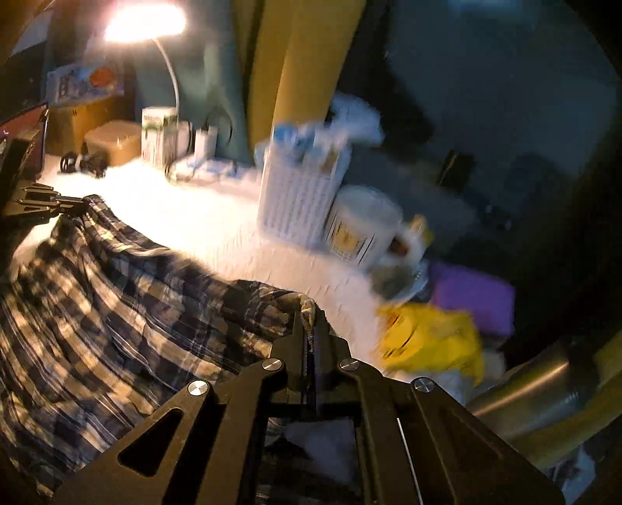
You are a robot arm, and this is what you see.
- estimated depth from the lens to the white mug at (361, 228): 29.4 cm
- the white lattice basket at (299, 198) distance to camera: 29.6 cm
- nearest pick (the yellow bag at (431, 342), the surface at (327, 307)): the yellow bag at (431, 342)
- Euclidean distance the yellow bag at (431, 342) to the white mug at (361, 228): 15.9 cm
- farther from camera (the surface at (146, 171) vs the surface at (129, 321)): the surface at (146, 171)
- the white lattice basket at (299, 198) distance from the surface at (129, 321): 24.0 cm
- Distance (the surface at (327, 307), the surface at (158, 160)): 40.6 cm
